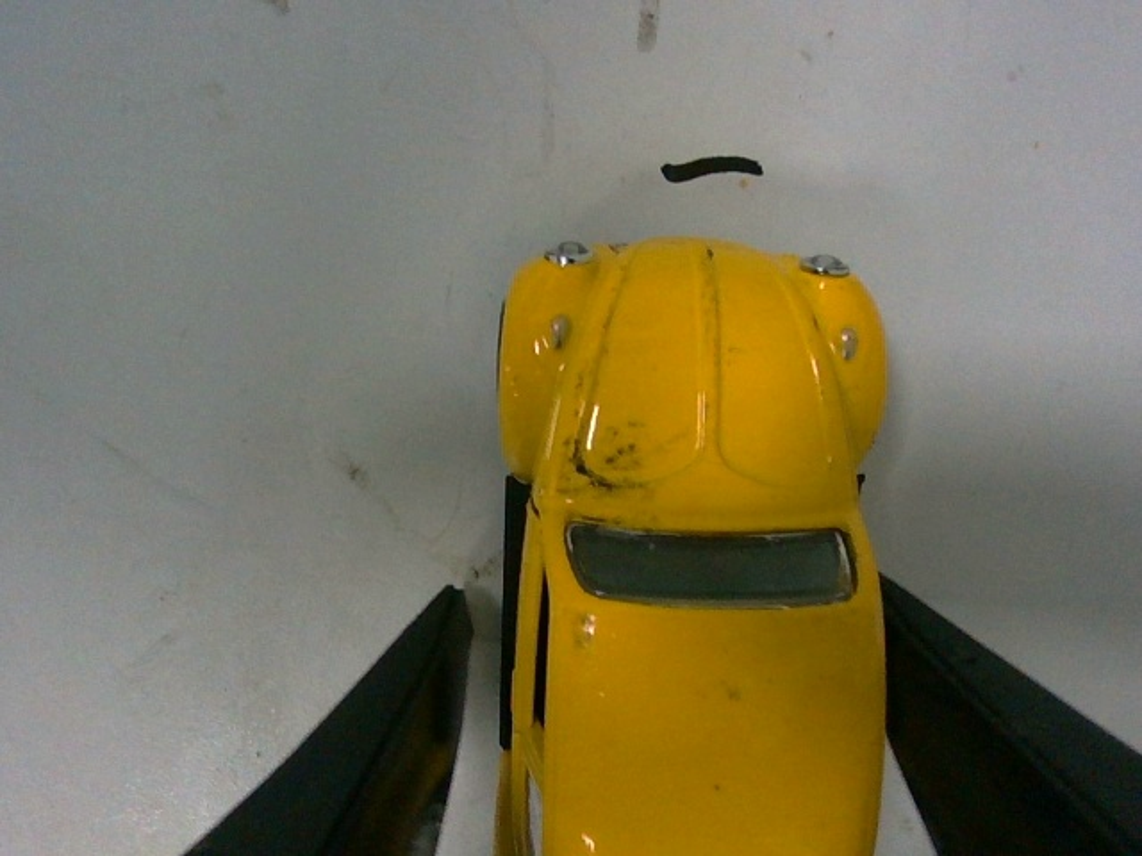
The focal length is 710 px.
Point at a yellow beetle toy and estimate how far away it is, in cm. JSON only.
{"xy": [696, 555], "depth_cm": 7.7}
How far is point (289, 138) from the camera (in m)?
0.103
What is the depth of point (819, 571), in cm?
7.7
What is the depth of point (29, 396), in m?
0.102
